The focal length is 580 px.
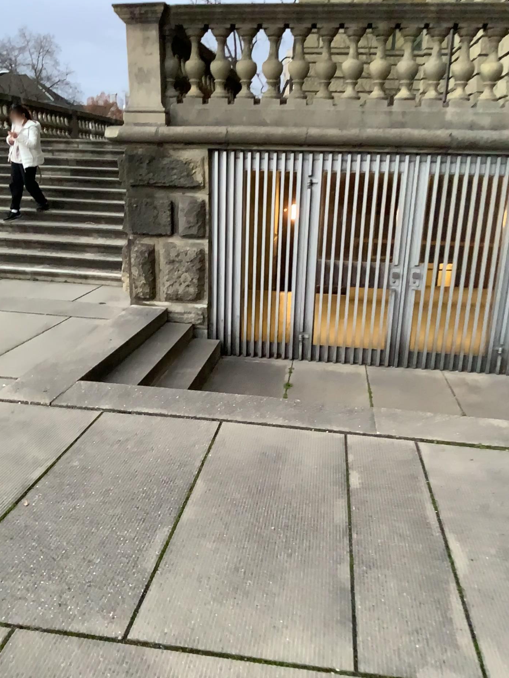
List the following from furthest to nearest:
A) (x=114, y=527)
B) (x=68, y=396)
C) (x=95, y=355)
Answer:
(x=95, y=355)
(x=68, y=396)
(x=114, y=527)

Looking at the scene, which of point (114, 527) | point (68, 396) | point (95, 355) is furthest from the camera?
point (95, 355)

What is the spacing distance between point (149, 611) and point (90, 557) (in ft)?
1.27

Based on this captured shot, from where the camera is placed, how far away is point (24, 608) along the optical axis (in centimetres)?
197

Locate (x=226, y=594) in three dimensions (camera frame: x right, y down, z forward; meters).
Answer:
(-0.10, 0.92, 2.09)

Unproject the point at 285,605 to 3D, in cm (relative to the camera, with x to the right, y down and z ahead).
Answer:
(11, 94, 205)

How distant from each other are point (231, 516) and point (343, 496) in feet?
1.81

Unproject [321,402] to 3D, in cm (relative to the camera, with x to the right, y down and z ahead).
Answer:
(44, 42, 386)

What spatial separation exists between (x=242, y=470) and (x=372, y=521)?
2.36ft

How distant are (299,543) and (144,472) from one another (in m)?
0.90

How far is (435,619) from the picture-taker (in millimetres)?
2017

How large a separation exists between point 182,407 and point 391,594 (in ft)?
6.17

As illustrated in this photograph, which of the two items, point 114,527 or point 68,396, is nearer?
point 114,527

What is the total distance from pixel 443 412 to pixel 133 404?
1.99m

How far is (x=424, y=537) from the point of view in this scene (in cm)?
246

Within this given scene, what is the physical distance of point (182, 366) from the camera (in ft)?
15.9

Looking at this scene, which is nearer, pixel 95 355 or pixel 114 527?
pixel 114 527

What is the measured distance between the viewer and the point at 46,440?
3169 mm

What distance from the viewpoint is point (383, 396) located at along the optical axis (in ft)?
13.3

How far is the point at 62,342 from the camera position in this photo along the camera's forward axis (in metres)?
4.79

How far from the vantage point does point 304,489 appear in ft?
9.21

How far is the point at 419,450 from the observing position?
3.21m
